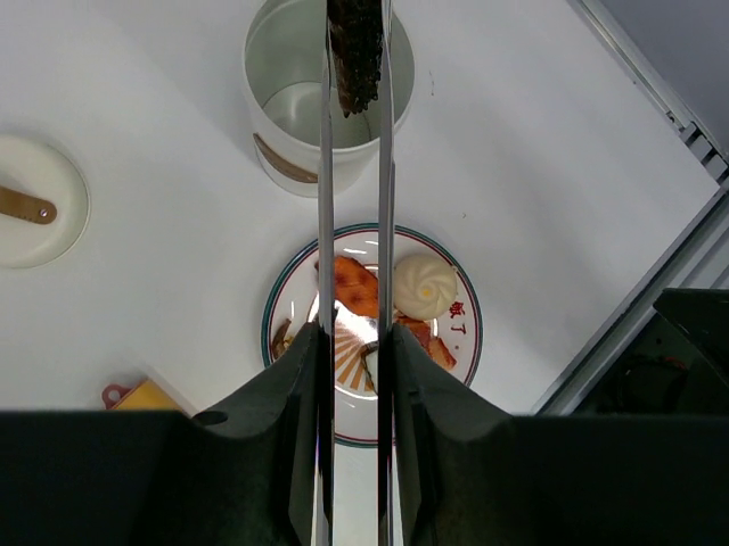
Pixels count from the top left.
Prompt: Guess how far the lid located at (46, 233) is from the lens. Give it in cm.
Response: approximately 34.8 cm

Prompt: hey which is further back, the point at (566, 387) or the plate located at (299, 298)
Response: the point at (566, 387)

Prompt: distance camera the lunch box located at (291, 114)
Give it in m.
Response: approximately 0.396 m

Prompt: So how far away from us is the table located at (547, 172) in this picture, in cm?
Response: approximately 45.0 cm

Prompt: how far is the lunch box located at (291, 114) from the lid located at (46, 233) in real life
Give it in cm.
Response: approximately 22.2 cm

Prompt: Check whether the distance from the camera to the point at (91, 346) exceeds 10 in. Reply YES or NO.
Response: YES

